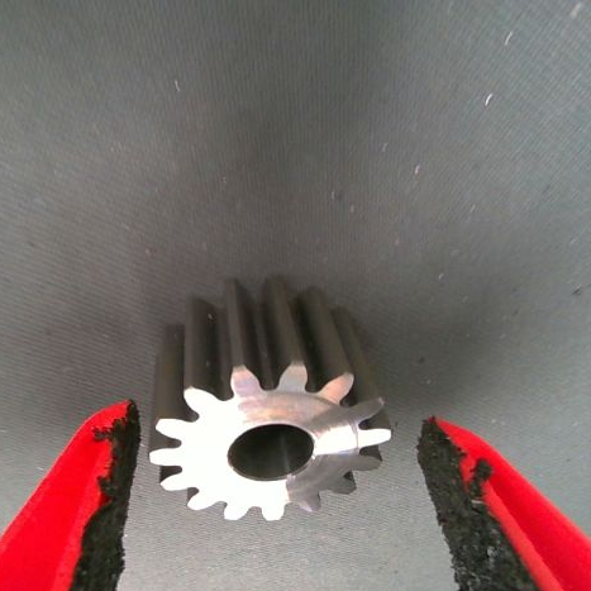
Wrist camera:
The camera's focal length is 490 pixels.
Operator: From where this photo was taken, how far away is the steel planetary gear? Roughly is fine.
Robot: Around 80 millimeters.
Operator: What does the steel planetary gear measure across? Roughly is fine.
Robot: Around 38 millimeters.
